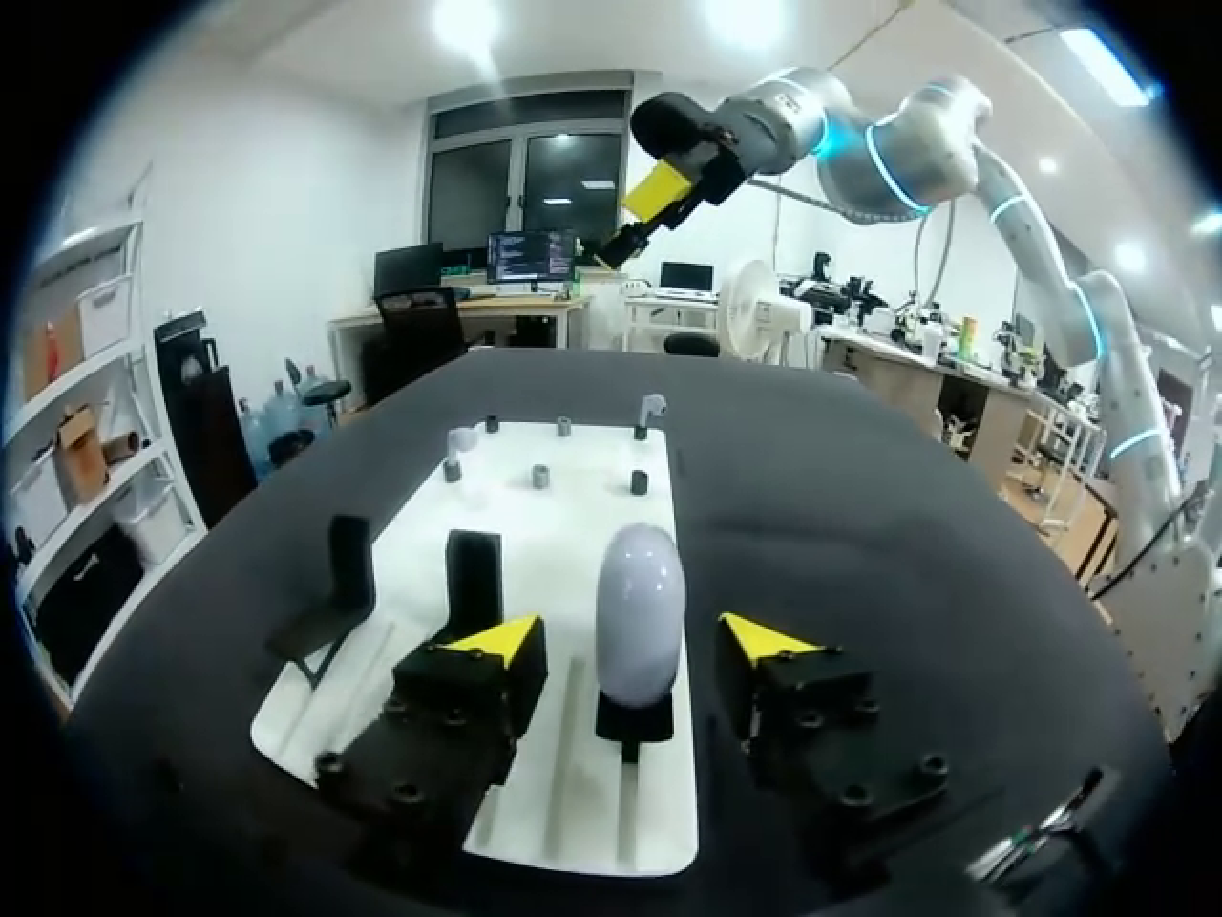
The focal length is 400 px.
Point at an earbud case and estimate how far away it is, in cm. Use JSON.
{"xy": [640, 608], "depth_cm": 9.2}
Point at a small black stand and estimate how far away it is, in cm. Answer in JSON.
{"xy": [634, 719], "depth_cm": 9.1}
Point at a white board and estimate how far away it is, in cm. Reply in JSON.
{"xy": [564, 526], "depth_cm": 20.6}
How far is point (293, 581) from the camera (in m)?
0.151
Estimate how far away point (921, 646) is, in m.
0.138
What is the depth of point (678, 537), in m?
0.214
